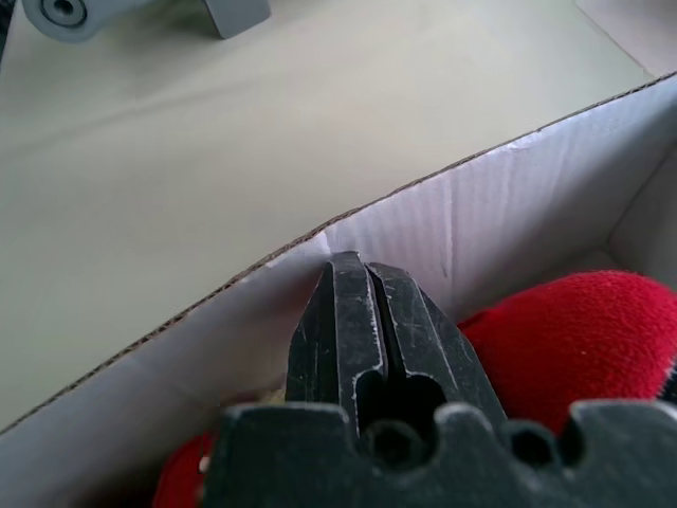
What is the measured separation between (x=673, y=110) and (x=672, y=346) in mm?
76

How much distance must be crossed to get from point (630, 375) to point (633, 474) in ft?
0.078

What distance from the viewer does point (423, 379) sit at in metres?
0.061

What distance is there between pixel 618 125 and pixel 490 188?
0.123 ft

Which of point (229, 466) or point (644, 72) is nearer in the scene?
point (229, 466)

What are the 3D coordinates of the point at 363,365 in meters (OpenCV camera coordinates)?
(0.004, 0.016, 0.060)

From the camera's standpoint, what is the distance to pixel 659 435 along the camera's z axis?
52 mm

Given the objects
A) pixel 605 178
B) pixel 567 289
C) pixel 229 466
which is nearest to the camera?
pixel 229 466

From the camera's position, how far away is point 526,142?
96mm

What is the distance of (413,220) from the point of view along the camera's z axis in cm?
10.0

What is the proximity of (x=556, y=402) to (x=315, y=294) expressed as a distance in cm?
4.6

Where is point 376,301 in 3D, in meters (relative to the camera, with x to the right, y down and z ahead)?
(0.008, 0.009, 0.076)

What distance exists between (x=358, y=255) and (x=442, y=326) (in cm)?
2.8

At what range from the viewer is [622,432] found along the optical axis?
0.176 feet

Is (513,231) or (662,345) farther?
(513,231)

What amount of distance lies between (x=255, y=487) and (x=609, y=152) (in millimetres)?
118

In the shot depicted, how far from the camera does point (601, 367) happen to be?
7.0 centimetres

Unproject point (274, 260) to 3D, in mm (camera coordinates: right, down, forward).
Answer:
(-12, 1, 85)

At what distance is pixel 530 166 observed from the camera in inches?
4.04

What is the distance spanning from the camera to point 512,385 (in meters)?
0.078

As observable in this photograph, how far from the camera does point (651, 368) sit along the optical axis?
67mm

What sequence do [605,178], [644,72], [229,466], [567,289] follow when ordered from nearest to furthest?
[229,466] → [567,289] → [605,178] → [644,72]

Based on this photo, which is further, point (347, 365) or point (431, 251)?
point (431, 251)
